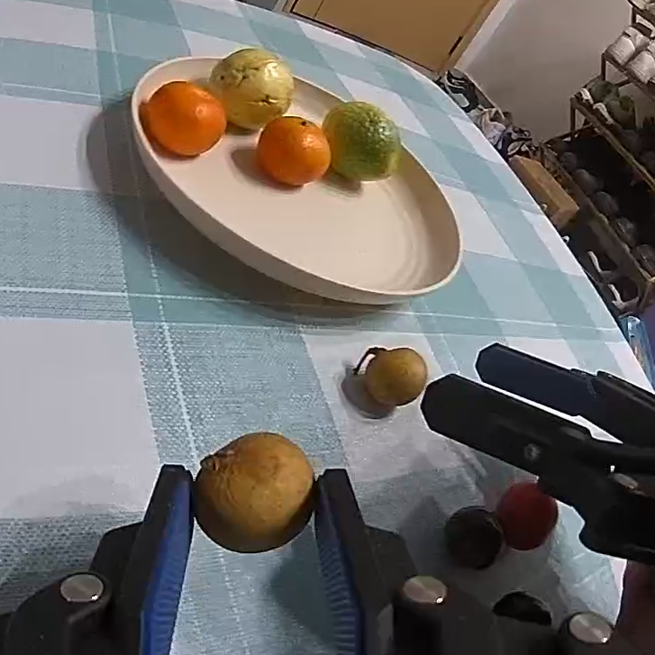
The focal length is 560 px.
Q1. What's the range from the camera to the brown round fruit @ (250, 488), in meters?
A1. ~0.115 m

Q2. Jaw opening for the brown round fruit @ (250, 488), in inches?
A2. ~1.0 in

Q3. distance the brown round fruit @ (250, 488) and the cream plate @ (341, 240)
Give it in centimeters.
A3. ~19.9 cm

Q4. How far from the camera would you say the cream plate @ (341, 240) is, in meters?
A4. ~0.289 m

